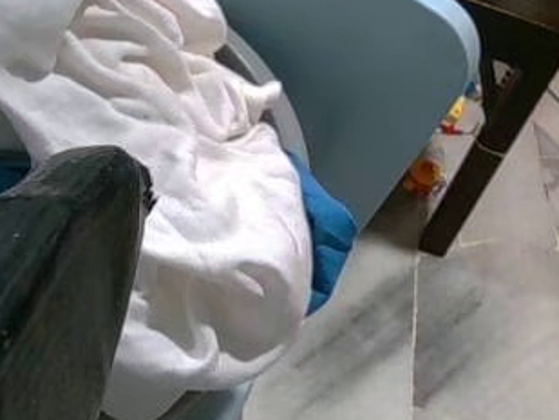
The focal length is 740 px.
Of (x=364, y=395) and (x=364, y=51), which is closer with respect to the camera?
(x=364, y=51)

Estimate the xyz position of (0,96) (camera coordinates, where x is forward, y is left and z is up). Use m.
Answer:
(0.218, 0.080, 0.033)

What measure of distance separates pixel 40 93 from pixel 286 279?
3.82 inches

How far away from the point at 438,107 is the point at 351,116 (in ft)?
0.173

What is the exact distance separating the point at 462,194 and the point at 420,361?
0.240 metres

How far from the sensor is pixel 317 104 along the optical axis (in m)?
0.434

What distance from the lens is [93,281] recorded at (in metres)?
0.085

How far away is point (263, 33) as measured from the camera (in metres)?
0.427

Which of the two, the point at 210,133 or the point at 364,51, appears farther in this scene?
the point at 364,51

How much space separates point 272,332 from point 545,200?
1100 mm

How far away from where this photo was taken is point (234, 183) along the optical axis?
26.7 centimetres

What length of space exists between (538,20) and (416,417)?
510 millimetres

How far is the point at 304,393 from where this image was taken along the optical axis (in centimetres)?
92.8

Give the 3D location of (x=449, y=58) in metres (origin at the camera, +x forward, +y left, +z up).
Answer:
(0.388, -0.092, 0.081)

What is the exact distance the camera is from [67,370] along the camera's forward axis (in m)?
0.079

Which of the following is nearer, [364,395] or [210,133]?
[210,133]

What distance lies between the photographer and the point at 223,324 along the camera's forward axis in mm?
244

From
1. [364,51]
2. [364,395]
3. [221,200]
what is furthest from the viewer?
[364,395]

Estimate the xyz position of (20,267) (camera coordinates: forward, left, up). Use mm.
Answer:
(70, 23, -5)

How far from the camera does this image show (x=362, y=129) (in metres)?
0.430

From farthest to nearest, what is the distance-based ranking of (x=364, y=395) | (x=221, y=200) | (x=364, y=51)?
1. (x=364, y=395)
2. (x=364, y=51)
3. (x=221, y=200)

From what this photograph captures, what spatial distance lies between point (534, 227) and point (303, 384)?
51.1 centimetres

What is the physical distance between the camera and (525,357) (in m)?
1.025
